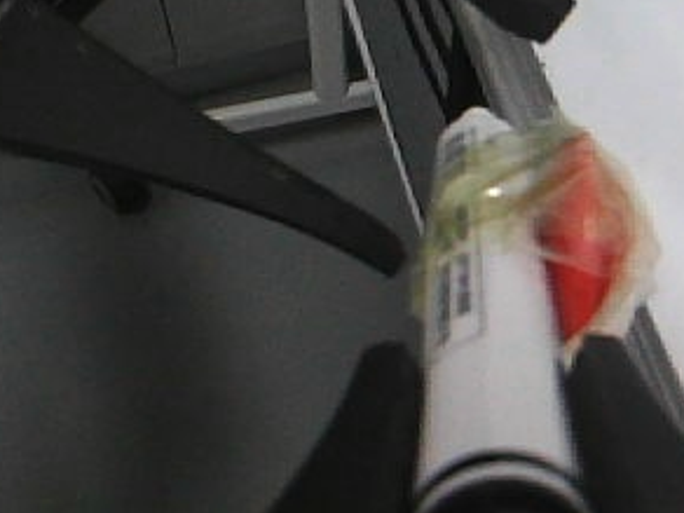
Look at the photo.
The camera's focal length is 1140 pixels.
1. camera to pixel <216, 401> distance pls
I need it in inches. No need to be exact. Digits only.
51
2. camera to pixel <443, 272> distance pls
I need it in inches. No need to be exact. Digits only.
5
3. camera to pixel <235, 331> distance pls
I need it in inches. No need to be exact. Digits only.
53
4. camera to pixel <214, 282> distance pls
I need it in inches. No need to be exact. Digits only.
54
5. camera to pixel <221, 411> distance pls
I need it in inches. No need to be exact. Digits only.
51
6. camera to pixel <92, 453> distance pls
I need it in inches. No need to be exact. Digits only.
51
